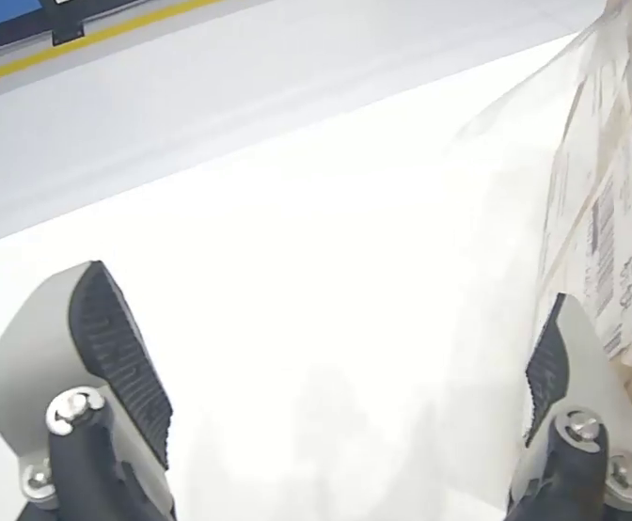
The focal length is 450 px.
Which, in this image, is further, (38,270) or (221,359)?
(38,270)

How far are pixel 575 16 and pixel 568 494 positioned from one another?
1982 mm

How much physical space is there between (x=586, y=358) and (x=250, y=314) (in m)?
0.210

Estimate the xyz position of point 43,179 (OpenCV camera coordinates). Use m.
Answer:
(-0.872, -0.262, 1.455)

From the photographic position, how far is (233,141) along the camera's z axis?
143.1cm

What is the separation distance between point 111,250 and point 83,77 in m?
1.793

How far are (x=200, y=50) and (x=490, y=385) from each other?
185.9cm

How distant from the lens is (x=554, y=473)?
0.072 m

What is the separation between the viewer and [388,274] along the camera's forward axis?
28.0cm

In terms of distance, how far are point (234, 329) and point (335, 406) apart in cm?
7.9

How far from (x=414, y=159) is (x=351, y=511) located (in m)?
0.239

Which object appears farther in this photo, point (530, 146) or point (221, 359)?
point (530, 146)

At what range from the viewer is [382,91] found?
147.4 cm

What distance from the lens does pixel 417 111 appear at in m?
0.363

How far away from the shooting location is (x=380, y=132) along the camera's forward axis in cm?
35.5

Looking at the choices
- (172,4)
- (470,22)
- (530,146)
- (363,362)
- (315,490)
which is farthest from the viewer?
(172,4)

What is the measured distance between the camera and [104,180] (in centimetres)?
141.0

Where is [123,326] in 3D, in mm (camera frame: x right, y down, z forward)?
(-46, 16, 109)

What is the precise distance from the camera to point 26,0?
73.28 inches

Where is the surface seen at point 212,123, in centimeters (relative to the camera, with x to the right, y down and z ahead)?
(-33.9, -45.0, 149.7)

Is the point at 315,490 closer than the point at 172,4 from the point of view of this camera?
Yes

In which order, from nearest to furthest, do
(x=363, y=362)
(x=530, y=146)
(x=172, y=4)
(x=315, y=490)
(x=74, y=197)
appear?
(x=315, y=490)
(x=363, y=362)
(x=530, y=146)
(x=74, y=197)
(x=172, y=4)

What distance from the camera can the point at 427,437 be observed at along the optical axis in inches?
8.69
